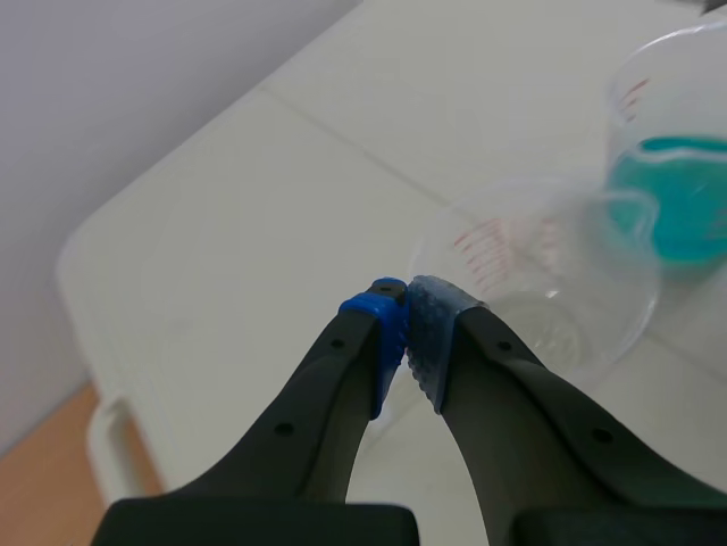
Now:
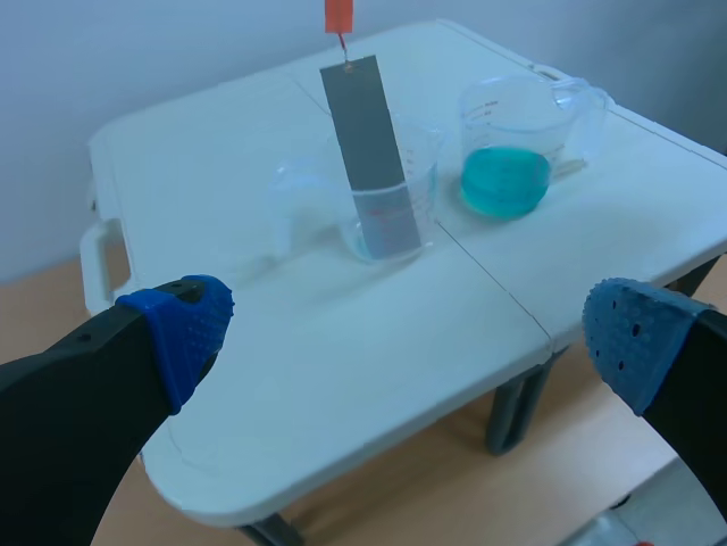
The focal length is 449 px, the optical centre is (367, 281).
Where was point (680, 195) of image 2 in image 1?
out of view
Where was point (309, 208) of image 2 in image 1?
hidden
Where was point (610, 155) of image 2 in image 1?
out of view
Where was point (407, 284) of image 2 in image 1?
hidden
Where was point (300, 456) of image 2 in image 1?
out of view
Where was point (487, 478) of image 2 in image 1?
out of view
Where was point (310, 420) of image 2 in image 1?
out of view
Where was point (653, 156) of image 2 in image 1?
out of view
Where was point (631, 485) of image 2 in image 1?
out of view
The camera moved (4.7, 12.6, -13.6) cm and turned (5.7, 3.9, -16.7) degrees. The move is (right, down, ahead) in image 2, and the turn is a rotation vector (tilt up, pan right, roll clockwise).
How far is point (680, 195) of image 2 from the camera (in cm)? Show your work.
Match in image 1: out of view, so can't triangulate
Depth by eye ≈ 38.9 cm
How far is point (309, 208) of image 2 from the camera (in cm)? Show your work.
Match in image 1: hidden, so can't triangulate
Depth by eye ≈ 41.6 cm
